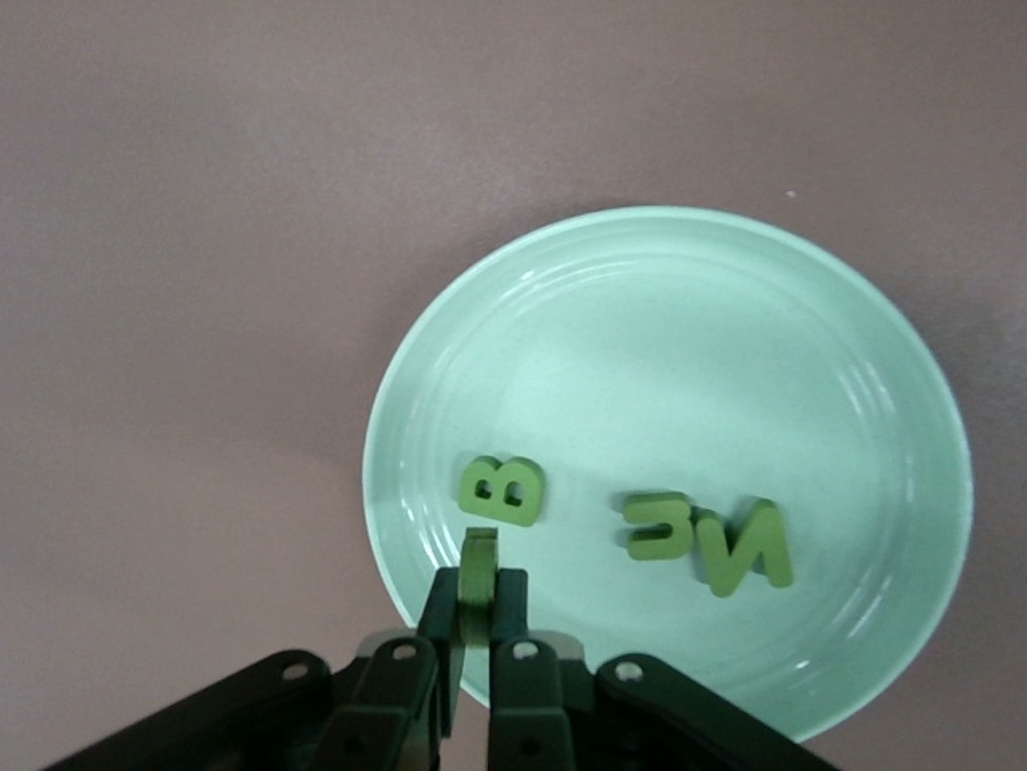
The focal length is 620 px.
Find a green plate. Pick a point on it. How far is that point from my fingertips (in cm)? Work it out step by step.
Where the fingertips would meet: at (479, 627), depth ≈ 16.4 cm
Green plate: at (647, 349), depth ≈ 22.0 cm
Forward = object depth − fingertip depth = 22.0 − 16.4 = 5.6 cm
Right of the fingertips ≈ 5.6 cm
Down from the fingertips ≈ -7.7 cm
Distance = √(forward² + right² + down²) = √(5.6² + 5.6² + (-7.7)²) = 11.0 cm
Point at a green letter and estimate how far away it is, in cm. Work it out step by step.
Location: (498, 490)
Opposite edges: (460, 481), (543, 495)
Apparent size = √((543 − 460)² + (495 − 481)²) = 84 px
Real size ≈ 3.2 cm
Distance = focal length × real size ÷ apparent size = 620 × 3.2 ÷ 84 = 23.6 cm
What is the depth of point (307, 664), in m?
0.112
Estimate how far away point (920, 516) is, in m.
0.201
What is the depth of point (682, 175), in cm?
20.9
